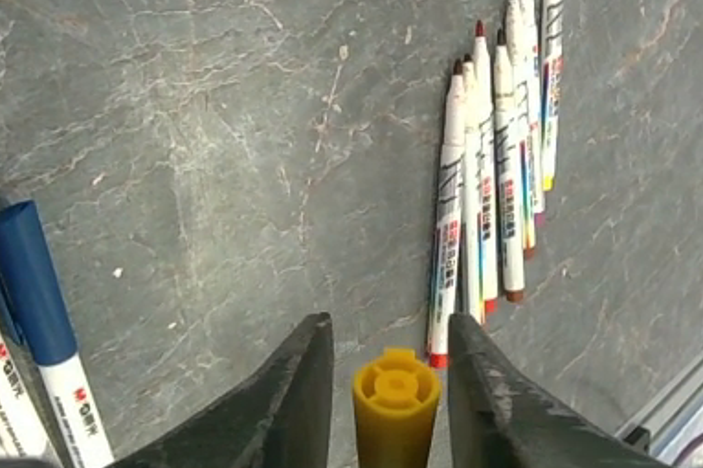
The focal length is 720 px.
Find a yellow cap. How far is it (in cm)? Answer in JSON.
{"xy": [397, 390], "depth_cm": 10.3}
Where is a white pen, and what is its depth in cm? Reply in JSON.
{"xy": [446, 252], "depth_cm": 31.2}
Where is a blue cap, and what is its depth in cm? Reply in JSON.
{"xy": [26, 290], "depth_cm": 17.2}
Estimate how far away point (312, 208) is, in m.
0.256
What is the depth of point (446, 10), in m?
0.295
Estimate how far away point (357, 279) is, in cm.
28.1
